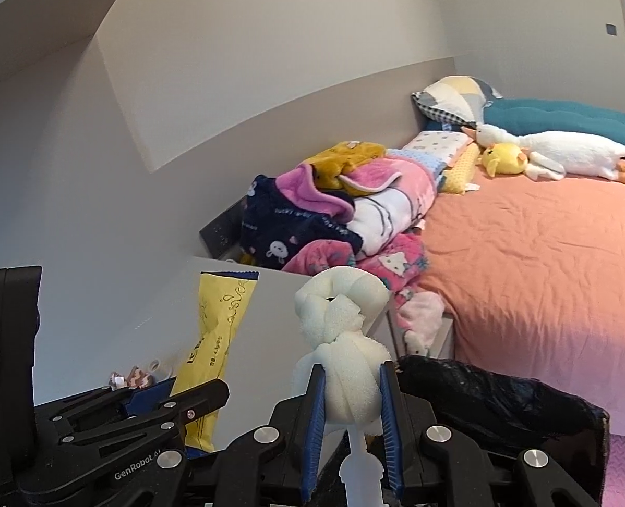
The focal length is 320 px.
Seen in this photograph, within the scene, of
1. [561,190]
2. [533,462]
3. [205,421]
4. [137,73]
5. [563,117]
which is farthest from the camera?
[563,117]

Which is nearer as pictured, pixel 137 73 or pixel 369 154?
pixel 137 73

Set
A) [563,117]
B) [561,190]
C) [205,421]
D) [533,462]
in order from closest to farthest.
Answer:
1. [533,462]
2. [205,421]
3. [561,190]
4. [563,117]

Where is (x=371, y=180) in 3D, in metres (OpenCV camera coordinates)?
(0.157, -0.202, 0.853)

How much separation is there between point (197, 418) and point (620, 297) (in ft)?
2.98

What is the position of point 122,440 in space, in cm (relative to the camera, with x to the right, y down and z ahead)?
(-8.9, 7.8, 10.6)

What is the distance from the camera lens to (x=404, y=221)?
2.846 feet

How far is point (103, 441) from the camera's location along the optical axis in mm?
103

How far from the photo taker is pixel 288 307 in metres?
0.45

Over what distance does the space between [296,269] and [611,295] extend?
77.9 centimetres

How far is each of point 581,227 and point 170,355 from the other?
1147 mm

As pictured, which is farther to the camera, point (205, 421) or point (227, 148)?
point (227, 148)

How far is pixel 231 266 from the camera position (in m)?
0.61

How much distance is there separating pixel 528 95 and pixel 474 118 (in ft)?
3.79

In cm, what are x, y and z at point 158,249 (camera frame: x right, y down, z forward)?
(-34.1, -1.7, 65.1)

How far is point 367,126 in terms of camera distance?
4.080 feet

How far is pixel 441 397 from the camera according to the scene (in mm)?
400

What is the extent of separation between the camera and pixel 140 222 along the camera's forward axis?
23.95 inches

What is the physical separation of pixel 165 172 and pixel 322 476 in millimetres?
645

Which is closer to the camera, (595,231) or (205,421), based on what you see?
(205,421)

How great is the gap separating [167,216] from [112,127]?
0.789 ft

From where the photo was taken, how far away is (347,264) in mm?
628

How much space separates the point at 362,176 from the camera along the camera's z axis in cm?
85.0
